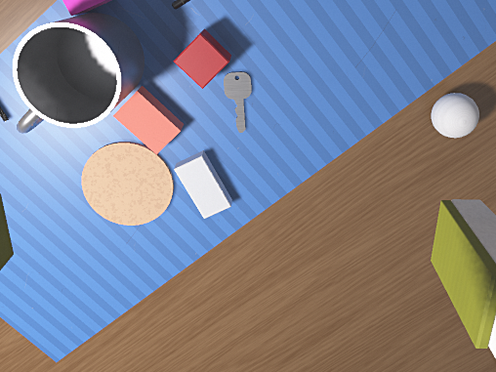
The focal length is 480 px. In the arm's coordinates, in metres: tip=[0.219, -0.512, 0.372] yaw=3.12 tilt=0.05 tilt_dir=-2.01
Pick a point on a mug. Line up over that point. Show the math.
Mug: at (76, 70)
Spot straight below the gripper: (248, 39)
Offset right in the picture ≈ -0.150 m
Offset up in the picture ≈ -0.030 m
Picture right, in the arm's axes = (cos(yaw), sin(yaw)) = (cos(3.12), sin(3.12)) = (-1.000, 0.022)
Picture up, in the arm's axes = (-sin(yaw), cos(yaw)) = (-0.022, -1.000)
Move = offset right × picture right + offset up × picture up = -0.150 × (-1.000, 0.022) + (-0.030) × (-0.022, -1.000) = (0.151, 0.027) m
New position = tip + move = (0.219, -0.512) + (0.151, 0.027) = (0.370, -0.485) m
Distance to move = √(0.151² + 0.027²) = 0.153 m
Lined up before moving (within 0.02 m)? 0.153 ≥ 0.02, so no
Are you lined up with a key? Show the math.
Key: at (238, 94)
Spot straight below the gripper: (248, 39)
Offset right in the picture ≈ -0.008 m
Offset up in the picture ≈ -0.049 m
Picture right, in the arm's axes = (cos(yaw), sin(yaw)) = (cos(3.12), sin(3.12)) = (-1.000, 0.022)
Picture up, in the arm's axes = (-sin(yaw), cos(yaw)) = (-0.022, -1.000)
Move = offset right × picture right + offset up × picture up = -0.008 × (-1.000, 0.022) + (-0.049) × (-0.022, -1.000) = (0.009, 0.049) m
New position = tip + move = (0.219, -0.512) + (0.009, 0.049) = (0.228, -0.463) m
Distance to move = √(0.009² + 0.049²) = 0.050 m
Lined up (within 0.02 m)? 0.050 ≥ 0.02, so no
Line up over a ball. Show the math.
Ball: at (455, 115)
Spot straight below the gripper: (248, 39)
Offset right in the picture ≈ 0.176 m
Offset up in the picture ≈ -0.056 m
Picture right, in the arm's axes = (cos(yaw), sin(yaw)) = (cos(3.12), sin(3.12)) = (-1.000, 0.022)
Picture up, in the arm's axes = (-sin(yaw), cos(yaw)) = (-0.022, -1.000)
Move = offset right × picture right + offset up × picture up = 0.176 × (-1.000, 0.022) + (-0.056) × (-0.022, -1.000) = (-0.175, 0.060) m
New position = tip + move = (0.219, -0.512) + (-0.175, 0.060) = (0.044, -0.452) m
Distance to move = √((-0.175)² + 0.060²) = 0.185 m
Lined up before moving (within 0.02 m)? 0.185 ≥ 0.02, so no
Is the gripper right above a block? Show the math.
Block: at (203, 59)
Spot straight below the gripper: (248, 39)
Offset right in the picture ≈ -0.036 m
Offset up in the picture ≈ -0.013 m
Picture right, in the arm's axes = (cos(yaw), sin(yaw)) = (cos(3.12), sin(3.12)) = (-1.000, 0.022)
Picture up, in the arm's axes = (-sin(yaw), cos(yaw)) = (-0.022, -1.000)
Move = offset right × picture right + offset up × picture up = -0.036 × (-1.000, 0.022) + (-0.013) × (-0.022, -1.000) = (0.036, 0.012) m
New position = tip + move = (0.219, -0.512) + (0.036, 0.012) = (0.255, -0.500) m
Distance to move = √(0.036² + 0.012²) = 0.038 m
Lined up (within 0.02 m)? 0.038 ≥ 0.02, so no
